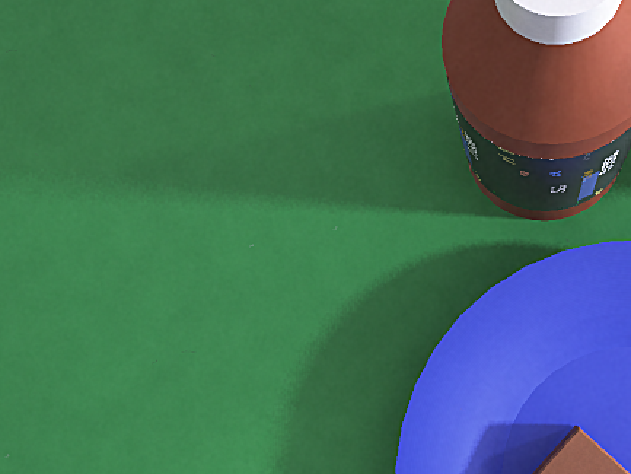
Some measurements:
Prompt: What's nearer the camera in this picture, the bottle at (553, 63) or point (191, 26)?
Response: bottle at (553, 63)

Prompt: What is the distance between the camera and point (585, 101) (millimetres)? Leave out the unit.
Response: 174

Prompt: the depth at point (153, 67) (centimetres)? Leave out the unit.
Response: 32.4

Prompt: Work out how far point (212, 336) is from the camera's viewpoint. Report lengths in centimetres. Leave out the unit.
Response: 29.2

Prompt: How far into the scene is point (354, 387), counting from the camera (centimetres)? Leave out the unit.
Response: 27.2

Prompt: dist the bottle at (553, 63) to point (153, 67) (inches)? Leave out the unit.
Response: 7.9

